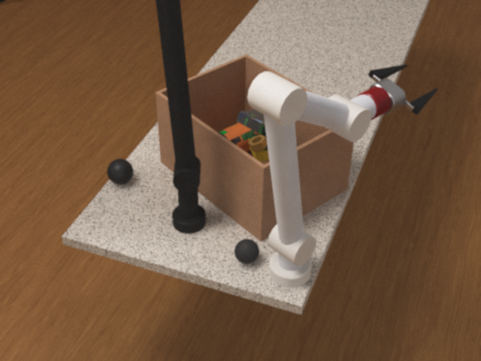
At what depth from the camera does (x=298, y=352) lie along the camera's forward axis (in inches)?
87.15

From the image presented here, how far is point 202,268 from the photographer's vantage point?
1.625 metres

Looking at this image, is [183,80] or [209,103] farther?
[209,103]

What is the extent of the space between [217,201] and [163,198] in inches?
5.64

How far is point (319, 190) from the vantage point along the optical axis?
1.759 m

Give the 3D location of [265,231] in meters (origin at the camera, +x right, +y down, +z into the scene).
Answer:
(0.059, 0.119, 1.685)

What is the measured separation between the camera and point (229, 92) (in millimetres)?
1959

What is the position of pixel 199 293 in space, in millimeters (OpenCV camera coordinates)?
(-136, 377, 2395)

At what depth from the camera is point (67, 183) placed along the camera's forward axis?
283.8 cm

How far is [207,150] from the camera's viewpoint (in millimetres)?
1708

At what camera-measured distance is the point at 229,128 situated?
1.913m

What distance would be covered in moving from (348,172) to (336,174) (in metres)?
0.050

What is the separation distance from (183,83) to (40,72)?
221.4cm

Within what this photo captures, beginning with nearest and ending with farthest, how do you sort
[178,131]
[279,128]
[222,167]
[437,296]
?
[279,128] → [178,131] → [222,167] → [437,296]

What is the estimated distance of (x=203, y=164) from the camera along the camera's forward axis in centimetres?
175.3

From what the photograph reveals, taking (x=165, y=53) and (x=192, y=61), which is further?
(x=192, y=61)

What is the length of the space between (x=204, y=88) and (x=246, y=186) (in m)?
0.368
